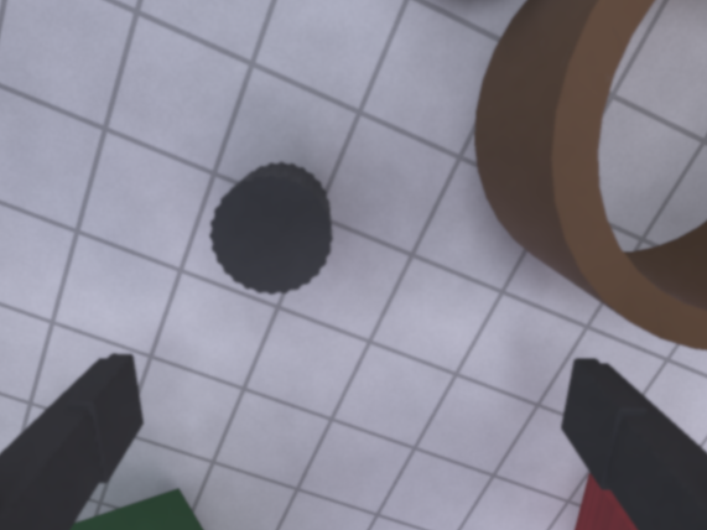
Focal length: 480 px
Of the cap at (273, 229) and the point at (34, 290), the more remote from the camera is the point at (34, 290).
The depth of the point at (52, 328) is 0.145 metres.
The cap at (273, 229) and the point at (249, 248) sit about 0.007 metres from each other.
Measured from the camera, the point at (474, 56) is 0.130 metres away.
Measured from the camera, the point at (374, 193) is 0.139 metres away.
Looking through the camera, the point at (328, 24) is about 0.125 metres away.
Seen from the camera, the point at (421, 161) lies at a depth of 0.137 metres.
From the look of it, the point at (249, 248) is 0.110 metres from the camera.
